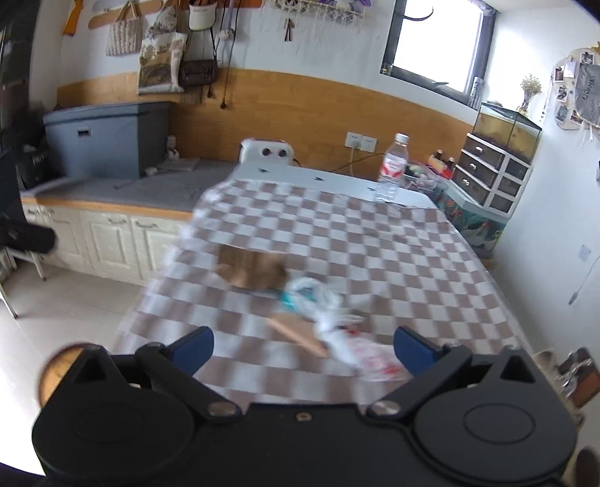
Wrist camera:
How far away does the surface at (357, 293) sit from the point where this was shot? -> I'd say 454 millimetres.
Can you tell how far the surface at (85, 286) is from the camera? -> Roughly 1185 millimetres from the viewpoint.
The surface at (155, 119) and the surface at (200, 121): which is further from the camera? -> The surface at (200, 121) is deeper.
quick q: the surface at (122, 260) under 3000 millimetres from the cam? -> Yep
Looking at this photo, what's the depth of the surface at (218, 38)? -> About 1039 millimetres.
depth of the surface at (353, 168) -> The depth is 1483 millimetres.
